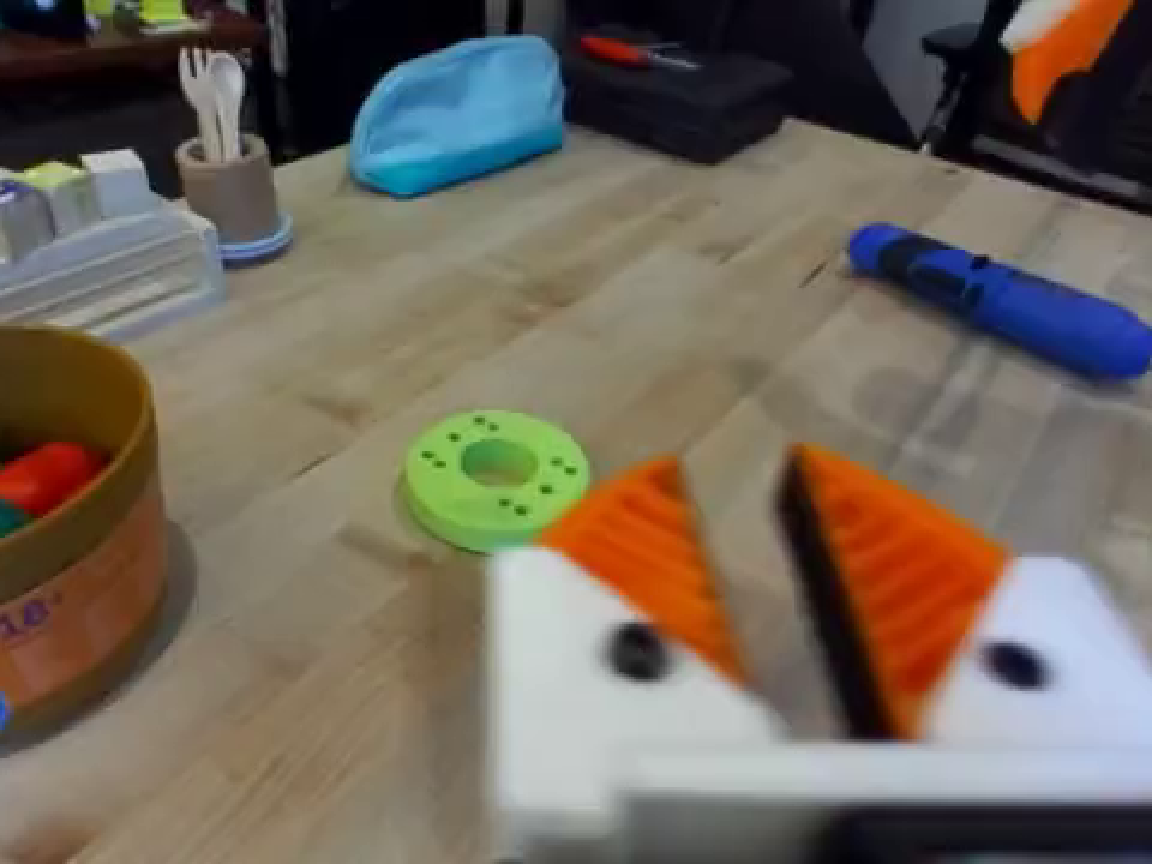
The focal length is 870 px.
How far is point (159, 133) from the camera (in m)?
2.889
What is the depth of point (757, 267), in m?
0.647
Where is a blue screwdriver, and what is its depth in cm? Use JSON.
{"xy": [1081, 332], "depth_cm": 53.5}
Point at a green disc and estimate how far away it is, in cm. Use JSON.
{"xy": [493, 478], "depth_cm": 43.2}
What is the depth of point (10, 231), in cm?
46.9
